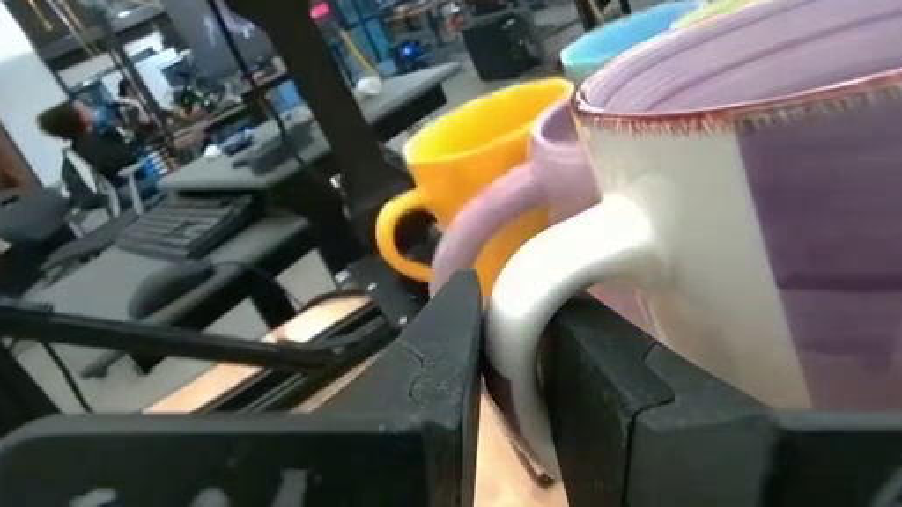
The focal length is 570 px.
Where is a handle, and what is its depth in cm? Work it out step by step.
Pixel: (511, 196)
Edge pixels: (431, 268), (536, 174)
Apparent size = sqrt((536 - 431)**2 + (268 - 174)**2) = 141 px
Real size ~ 4.9 cm
Distance = focal length * real size / apparent size = 570 * 4.9 / 141 = 19.8 cm
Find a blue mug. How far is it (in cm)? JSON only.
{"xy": [629, 30], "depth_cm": 34.5}
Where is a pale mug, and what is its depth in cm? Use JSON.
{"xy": [805, 131], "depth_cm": 6.4}
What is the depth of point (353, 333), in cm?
58.6
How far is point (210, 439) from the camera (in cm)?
3.5
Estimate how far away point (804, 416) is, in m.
0.037
